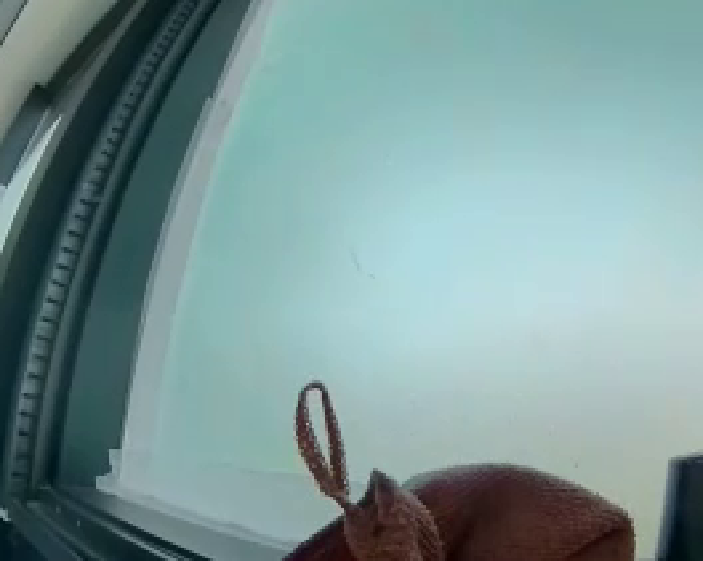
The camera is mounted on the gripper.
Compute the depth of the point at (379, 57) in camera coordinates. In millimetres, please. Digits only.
316
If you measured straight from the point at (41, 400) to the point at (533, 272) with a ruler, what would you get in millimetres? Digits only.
347
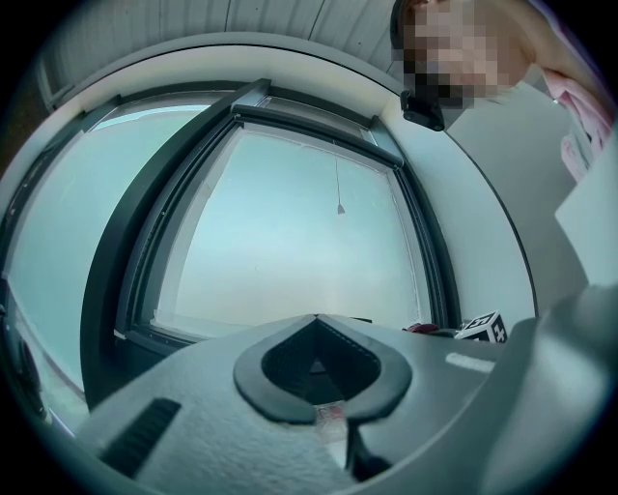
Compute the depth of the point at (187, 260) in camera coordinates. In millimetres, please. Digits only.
282
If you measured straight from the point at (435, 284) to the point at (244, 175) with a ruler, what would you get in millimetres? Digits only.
732
